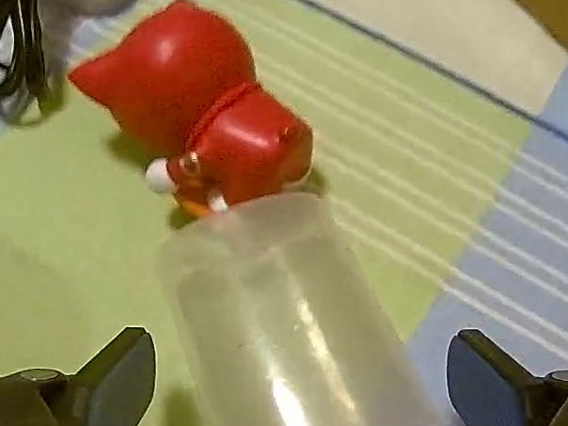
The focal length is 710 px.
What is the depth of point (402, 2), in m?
0.264
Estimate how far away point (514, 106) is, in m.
0.241
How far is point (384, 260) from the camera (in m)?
0.207
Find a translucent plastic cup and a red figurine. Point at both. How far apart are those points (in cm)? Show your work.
Translucent plastic cup: at (309, 387), depth ~ 15.9 cm
Red figurine: at (179, 86), depth ~ 19.1 cm
Difference in the image plane ~ 8.2 cm
Depth difference = 19.1 - 15.9 = 3.2 cm
Straight-line distance = sqrt(difference in the image plane**2 + depth difference**2) = sqrt(8.2**2 + 3.2**2) = 8.8 cm
